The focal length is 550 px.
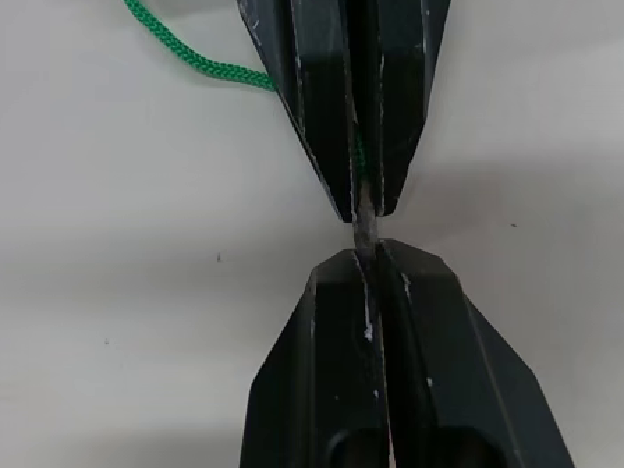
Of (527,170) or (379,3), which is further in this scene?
(527,170)

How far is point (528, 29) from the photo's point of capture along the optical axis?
10.4cm

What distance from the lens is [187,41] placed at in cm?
10.7

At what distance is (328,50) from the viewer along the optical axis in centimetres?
7.7

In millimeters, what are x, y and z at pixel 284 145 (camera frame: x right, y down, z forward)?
(-5, -17, 104)

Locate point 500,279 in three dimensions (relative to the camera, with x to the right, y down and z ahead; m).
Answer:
(0.035, 0.008, 0.101)

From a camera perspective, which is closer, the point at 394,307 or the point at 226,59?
the point at 394,307

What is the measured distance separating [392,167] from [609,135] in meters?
0.046

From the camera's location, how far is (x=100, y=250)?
107 mm

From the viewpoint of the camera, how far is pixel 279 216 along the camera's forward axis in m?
0.103

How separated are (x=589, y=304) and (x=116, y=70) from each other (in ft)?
0.334

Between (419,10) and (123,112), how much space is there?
62 millimetres

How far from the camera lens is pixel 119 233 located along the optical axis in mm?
107

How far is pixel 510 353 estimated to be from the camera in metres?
0.069

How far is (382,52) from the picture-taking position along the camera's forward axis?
0.255 feet
